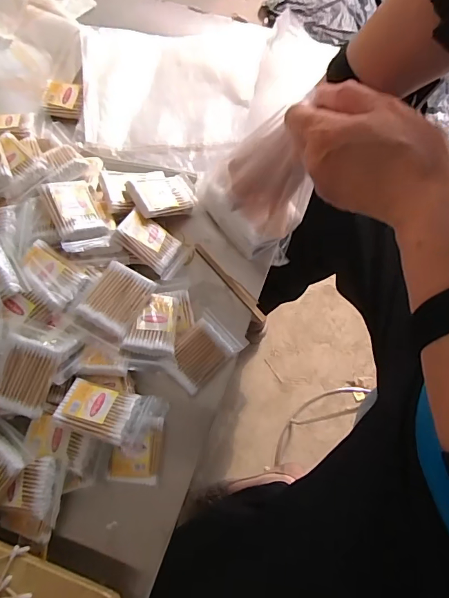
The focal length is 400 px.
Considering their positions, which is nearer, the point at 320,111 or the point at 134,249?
the point at 320,111

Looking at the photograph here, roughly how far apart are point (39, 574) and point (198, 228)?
414 mm

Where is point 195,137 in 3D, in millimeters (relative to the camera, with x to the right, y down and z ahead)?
(-40, -217, 559)

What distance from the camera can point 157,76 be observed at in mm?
594

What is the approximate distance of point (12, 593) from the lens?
0.332m

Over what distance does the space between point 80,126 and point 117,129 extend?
54 millimetres

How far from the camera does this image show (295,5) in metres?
1.226

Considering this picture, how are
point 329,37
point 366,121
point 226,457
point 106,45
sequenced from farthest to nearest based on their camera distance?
point 329,37, point 226,457, point 106,45, point 366,121

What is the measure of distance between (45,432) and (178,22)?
614mm

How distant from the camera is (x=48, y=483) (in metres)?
0.376

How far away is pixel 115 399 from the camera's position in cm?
39.7

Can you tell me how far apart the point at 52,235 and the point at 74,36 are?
332 millimetres

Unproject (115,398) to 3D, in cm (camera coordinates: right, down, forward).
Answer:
(-11.2, 10.2, 39.8)

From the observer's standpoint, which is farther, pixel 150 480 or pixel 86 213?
pixel 86 213

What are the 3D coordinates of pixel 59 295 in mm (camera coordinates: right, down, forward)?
(-172, -3, 411)

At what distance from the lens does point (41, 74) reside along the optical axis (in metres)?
0.587

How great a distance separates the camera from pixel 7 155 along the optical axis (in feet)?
1.545

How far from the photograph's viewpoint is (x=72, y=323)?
16.52 inches

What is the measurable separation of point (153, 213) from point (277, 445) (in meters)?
0.576

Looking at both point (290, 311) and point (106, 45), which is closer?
point (106, 45)

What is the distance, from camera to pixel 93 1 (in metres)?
0.631

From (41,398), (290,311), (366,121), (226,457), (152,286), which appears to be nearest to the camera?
(366,121)
